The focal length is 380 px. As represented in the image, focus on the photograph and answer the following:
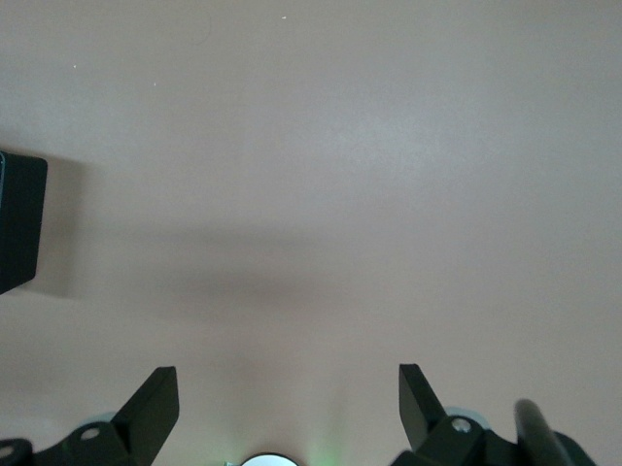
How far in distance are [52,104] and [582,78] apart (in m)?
0.88

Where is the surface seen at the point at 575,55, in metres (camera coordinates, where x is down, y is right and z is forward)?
(-0.286, 0.419, 0.596)

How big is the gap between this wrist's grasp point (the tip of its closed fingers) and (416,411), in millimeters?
61

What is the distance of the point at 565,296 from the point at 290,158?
536 mm

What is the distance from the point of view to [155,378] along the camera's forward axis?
5.40 inches

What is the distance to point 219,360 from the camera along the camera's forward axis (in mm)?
695

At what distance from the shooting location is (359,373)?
688 mm

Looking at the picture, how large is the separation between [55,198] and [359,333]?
1.939 feet

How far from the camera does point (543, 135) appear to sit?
61.5cm

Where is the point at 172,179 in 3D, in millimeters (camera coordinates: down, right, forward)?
(-96, -244, 649)

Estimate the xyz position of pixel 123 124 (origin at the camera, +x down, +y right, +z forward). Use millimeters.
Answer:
(-188, -324, 638)

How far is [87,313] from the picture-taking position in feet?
2.27

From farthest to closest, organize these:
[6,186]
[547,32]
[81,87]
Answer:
[81,87] > [547,32] > [6,186]

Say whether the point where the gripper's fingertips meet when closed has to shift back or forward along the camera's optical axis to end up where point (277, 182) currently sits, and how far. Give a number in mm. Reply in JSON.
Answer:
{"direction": "forward", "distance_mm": 479}

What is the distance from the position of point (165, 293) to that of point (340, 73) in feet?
1.61

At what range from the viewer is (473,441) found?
0.320 ft

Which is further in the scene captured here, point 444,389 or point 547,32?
point 444,389

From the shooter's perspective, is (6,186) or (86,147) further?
(86,147)

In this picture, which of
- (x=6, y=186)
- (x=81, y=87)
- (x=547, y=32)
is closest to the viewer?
(x=6, y=186)

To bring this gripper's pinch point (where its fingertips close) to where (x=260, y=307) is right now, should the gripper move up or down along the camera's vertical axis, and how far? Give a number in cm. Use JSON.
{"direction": "down", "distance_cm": 7.1}

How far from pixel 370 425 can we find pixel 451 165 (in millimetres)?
497

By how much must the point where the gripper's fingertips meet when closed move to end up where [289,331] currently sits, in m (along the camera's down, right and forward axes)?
(0.116, -0.033, 0.518)

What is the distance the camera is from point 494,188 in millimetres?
631

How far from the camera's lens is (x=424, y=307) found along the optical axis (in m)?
0.67

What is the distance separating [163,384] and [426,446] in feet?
0.30

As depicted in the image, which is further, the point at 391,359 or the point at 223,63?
the point at 391,359

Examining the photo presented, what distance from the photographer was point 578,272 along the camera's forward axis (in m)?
0.65
